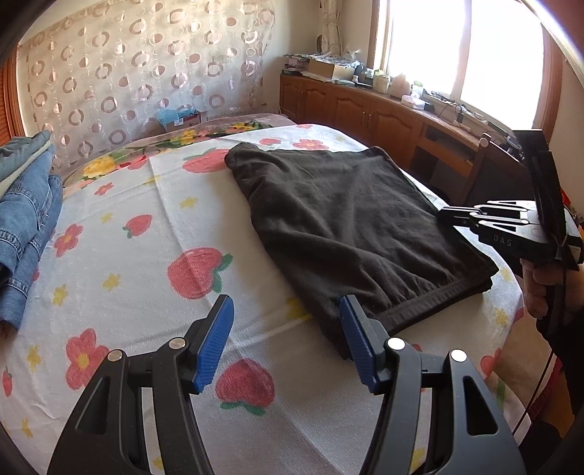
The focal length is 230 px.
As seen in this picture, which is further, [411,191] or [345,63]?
[345,63]

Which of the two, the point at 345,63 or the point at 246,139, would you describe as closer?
the point at 246,139

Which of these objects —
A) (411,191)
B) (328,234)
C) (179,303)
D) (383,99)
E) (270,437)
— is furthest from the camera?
(383,99)

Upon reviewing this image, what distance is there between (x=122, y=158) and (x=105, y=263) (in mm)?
1109

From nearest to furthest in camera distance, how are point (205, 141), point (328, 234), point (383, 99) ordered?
point (328, 234) < point (205, 141) < point (383, 99)

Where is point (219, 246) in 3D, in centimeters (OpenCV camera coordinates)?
(-5.6, 0.0, 18.2)

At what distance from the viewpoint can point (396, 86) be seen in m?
1.13

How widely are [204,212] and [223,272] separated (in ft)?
0.25

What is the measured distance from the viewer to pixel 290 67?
1.59 meters

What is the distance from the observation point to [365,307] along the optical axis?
129mm

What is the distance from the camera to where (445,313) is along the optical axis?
14.5 centimetres

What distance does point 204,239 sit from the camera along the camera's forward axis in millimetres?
185

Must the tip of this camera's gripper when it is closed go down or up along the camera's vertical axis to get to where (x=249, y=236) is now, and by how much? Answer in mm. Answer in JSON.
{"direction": "up", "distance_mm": 43}

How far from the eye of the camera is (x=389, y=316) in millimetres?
125

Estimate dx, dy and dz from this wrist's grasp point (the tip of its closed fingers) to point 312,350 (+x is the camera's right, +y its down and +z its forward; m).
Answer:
(0.016, 0.029, -0.002)

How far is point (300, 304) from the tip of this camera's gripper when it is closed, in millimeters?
23

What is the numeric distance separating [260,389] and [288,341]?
3.6cm

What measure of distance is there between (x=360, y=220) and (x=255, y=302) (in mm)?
115

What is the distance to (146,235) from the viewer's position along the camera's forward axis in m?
0.18

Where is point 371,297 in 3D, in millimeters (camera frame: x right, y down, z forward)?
(52, 32, 130)

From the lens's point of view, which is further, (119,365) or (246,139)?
(246,139)

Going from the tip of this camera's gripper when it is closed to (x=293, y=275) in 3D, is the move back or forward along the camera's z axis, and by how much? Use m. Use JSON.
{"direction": "forward", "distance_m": 0.023}

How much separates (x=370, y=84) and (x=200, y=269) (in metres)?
1.84

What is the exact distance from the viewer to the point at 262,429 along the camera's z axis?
0.09 metres

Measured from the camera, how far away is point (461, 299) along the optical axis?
0.15 metres

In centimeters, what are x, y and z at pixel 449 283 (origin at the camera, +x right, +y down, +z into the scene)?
(13.4, 3.1, 14.9)
